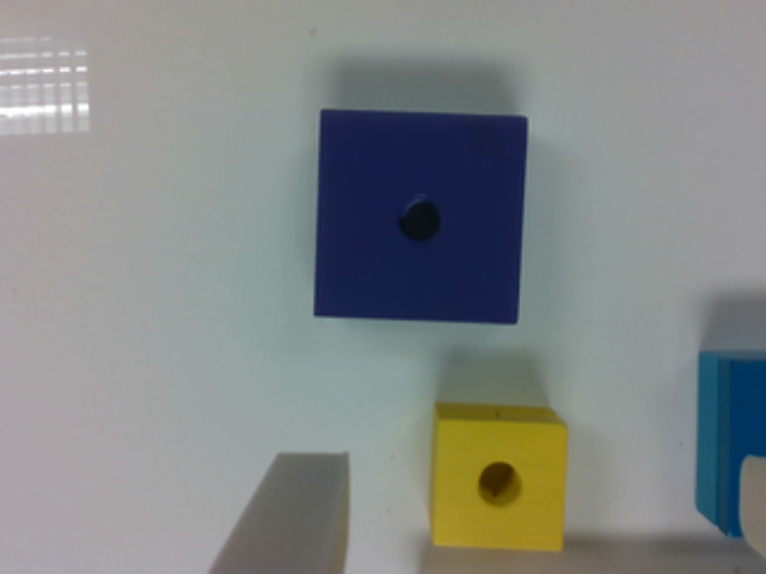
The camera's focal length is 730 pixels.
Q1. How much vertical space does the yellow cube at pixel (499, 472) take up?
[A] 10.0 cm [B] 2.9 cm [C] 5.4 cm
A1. [B]

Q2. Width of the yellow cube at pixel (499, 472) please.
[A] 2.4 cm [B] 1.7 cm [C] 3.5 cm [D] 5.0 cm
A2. [D]

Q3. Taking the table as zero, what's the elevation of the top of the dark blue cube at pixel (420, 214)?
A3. 2.8 cm

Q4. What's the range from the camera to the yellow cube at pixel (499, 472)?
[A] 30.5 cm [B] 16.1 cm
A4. [A]

